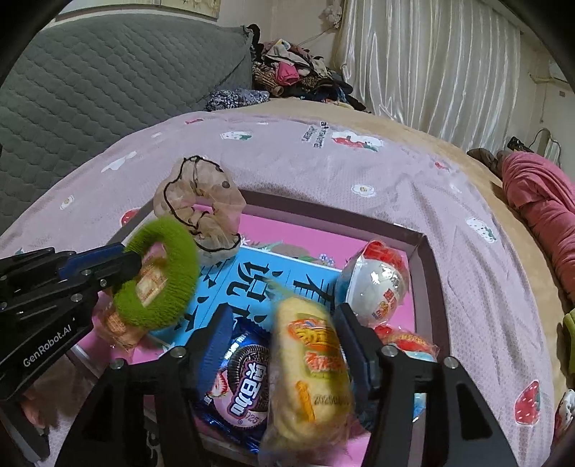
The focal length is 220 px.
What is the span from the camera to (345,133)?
52.8 centimetres

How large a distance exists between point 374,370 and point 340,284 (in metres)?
0.09

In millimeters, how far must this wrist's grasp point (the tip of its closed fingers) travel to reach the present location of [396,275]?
78

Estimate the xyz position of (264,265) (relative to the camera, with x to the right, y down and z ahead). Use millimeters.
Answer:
(-19, 13, 196)

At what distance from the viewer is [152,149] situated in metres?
0.38

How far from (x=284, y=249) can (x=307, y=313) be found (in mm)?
101

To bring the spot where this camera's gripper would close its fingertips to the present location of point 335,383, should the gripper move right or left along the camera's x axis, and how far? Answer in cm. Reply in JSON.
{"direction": "right", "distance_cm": 2.2}

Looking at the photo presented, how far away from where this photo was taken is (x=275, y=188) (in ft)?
0.88

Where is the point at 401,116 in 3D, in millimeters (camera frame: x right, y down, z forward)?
(1153, -1338, 1671)

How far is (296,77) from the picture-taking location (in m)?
1.14

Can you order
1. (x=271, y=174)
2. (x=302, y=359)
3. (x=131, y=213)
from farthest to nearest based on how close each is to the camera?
1. (x=271, y=174)
2. (x=131, y=213)
3. (x=302, y=359)

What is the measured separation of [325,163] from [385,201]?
126 mm

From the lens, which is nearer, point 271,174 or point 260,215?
point 260,215

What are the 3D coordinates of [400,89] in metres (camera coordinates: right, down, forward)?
(1.112, -1.565, 1.497)

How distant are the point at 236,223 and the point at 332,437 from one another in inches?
6.98

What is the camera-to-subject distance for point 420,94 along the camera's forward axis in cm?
146.8

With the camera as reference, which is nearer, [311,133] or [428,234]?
[428,234]

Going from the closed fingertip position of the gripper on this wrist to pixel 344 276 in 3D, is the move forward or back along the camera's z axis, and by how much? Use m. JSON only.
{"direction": "forward", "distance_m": 0.027}

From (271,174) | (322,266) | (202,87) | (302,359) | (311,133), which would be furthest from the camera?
(202,87)

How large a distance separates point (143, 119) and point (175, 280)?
79.4cm

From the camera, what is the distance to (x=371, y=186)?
30.2cm

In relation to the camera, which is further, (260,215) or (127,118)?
(127,118)

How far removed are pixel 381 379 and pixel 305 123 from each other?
651 mm

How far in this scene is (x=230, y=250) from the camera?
18.5 centimetres

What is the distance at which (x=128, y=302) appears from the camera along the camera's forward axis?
0.11 metres

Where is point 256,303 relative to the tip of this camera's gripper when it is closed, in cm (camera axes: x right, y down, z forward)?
(-2.4, 0.5, 3.9)

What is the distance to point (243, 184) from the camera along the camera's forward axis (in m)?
0.28
